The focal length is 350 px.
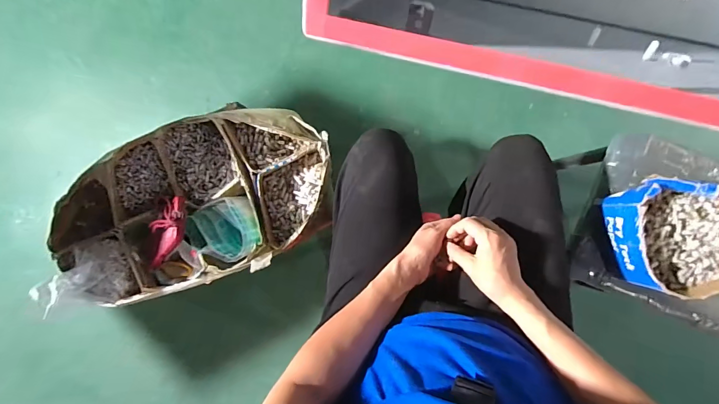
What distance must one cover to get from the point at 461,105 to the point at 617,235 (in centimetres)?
57.7

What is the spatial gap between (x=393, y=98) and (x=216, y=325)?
1.110m

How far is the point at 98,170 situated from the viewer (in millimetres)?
652

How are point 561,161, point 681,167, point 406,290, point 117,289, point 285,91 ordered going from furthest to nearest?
point 285,91 → point 561,161 → point 117,289 → point 681,167 → point 406,290

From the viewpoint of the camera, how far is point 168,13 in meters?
1.146

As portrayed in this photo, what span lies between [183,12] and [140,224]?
2.813ft

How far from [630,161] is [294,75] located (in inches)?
35.81

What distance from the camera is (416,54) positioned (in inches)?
9.57

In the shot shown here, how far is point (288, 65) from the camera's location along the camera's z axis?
1.116 meters

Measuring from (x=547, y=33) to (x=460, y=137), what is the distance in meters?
0.591

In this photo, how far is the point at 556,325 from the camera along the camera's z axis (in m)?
0.401

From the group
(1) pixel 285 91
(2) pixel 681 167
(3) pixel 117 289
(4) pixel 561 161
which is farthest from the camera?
(1) pixel 285 91

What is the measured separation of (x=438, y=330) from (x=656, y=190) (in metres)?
0.363

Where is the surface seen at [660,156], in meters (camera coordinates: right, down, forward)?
(0.493, -0.074, 0.578)

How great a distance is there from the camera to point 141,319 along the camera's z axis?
4.419 ft

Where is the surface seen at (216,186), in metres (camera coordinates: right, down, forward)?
(-0.259, -0.029, 0.640)

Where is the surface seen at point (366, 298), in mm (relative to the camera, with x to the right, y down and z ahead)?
(8, 122, 444)

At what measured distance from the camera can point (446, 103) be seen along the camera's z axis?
1.000 meters

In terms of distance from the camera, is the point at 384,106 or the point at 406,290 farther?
the point at 384,106

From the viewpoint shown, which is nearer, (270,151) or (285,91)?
(270,151)

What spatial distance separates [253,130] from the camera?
661 mm

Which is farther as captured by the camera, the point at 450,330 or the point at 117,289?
the point at 117,289

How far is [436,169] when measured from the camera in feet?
3.476
